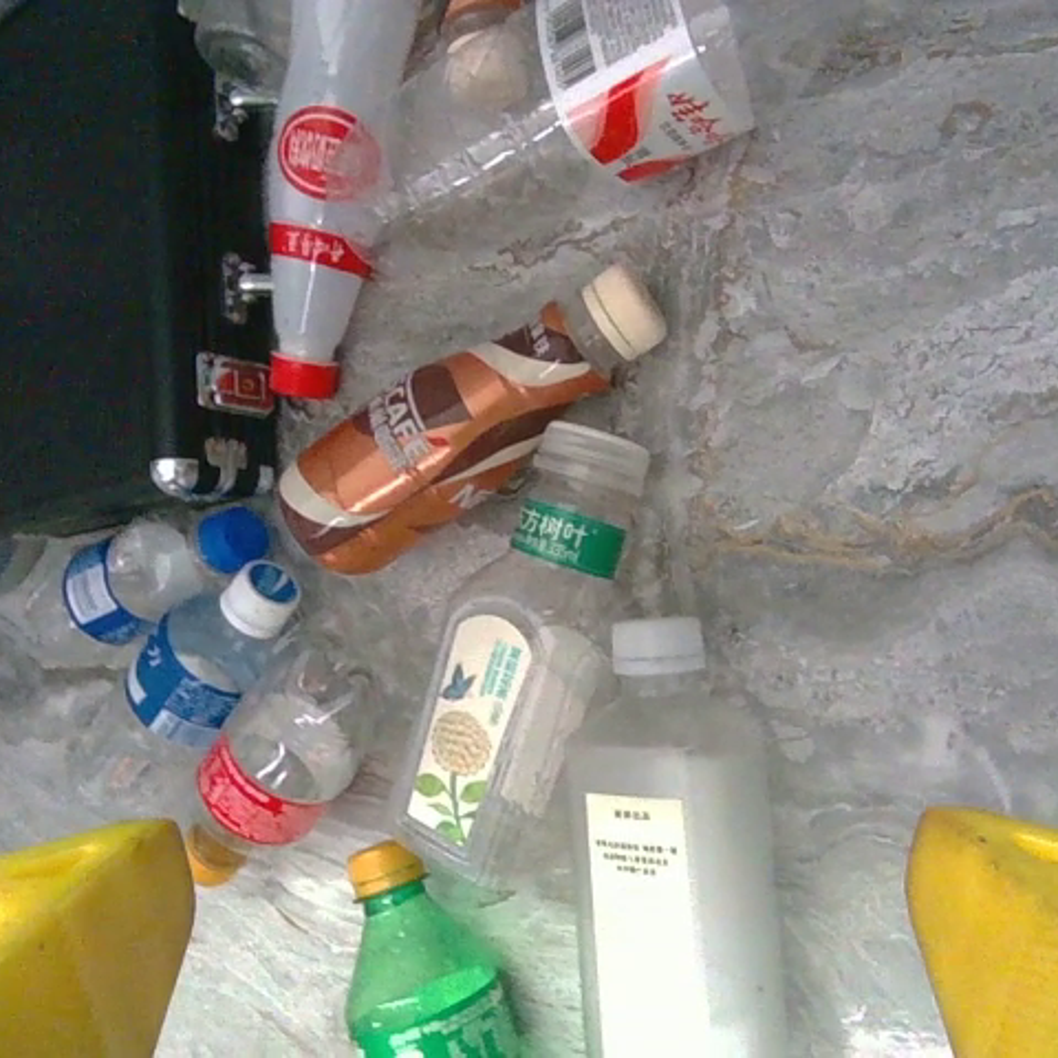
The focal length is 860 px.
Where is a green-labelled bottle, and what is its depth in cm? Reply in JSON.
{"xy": [428, 997], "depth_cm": 32.0}
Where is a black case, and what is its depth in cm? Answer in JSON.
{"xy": [120, 397], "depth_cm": 41.2}
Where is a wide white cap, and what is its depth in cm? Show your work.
Position in the image: (662, 644)
Edges: (613, 646), (704, 646)
Size in the image = 704 - 613 = 91 px
True size ≈ 3.0 cm
Distance = focal length · true size / size in the image = 860 · 3.0 / 91 = 28.4 cm
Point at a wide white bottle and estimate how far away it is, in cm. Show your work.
Position in the image: (666, 765)
Edges: (576, 848), (772, 834)
Size in the image = √((772 - 576)² + (848 - 834)²) = 196 px
True size ≈ 6.4 cm
Distance = focal length · true size / size in the image = 860 · 6.4 / 196 = 28.1 cm
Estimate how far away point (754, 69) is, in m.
0.305
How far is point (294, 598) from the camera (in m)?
0.399
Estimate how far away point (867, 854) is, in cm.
27.9
